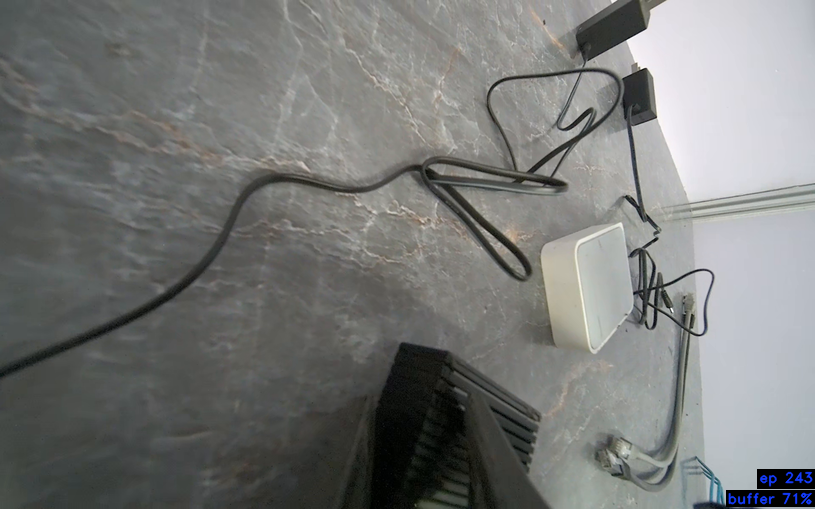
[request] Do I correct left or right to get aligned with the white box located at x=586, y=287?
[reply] right
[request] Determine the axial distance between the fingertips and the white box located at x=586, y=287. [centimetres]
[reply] approximately 9.1 centimeters
